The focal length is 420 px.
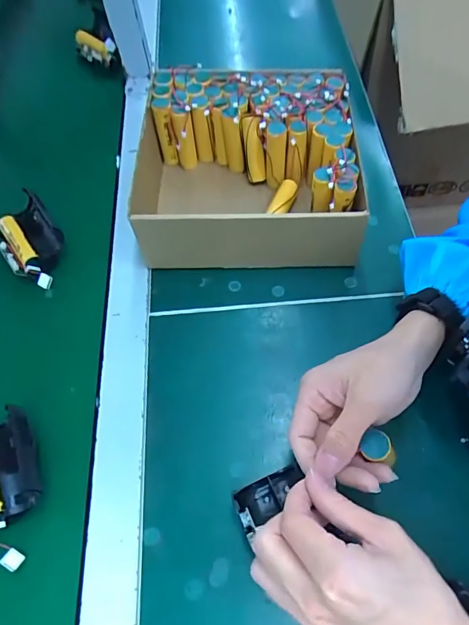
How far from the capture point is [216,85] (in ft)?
1.701

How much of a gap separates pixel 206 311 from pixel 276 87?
276 mm

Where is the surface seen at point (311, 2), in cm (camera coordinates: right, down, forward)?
(14.5, -54.6, 80.8)

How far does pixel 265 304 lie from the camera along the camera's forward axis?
437 mm

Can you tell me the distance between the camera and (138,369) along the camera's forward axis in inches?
15.81

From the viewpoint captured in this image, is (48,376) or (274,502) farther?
(48,376)

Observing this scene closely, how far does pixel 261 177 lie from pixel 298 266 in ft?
0.516

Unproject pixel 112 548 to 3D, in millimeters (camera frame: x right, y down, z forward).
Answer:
(-93, 185, 317)

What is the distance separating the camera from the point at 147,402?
1.262 ft

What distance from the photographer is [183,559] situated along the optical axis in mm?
309

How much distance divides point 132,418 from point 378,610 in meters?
0.257

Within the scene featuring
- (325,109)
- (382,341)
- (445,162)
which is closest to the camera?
(382,341)

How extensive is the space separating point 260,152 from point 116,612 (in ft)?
1.564

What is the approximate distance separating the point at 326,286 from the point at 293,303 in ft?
0.136

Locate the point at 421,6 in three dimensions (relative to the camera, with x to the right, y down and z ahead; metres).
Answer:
(0.253, -0.400, 0.584)

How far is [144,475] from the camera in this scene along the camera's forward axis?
34.5 cm

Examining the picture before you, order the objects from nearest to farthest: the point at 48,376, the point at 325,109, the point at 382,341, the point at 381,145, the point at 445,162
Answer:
1. the point at 382,341
2. the point at 325,109
3. the point at 381,145
4. the point at 445,162
5. the point at 48,376

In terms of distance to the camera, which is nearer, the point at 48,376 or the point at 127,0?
the point at 127,0

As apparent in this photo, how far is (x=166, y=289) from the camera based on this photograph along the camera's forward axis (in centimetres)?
45.6

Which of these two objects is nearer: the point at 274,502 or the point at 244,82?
the point at 274,502

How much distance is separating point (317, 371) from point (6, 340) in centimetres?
87.4

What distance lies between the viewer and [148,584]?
0.302 m

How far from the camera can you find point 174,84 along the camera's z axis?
0.530 meters
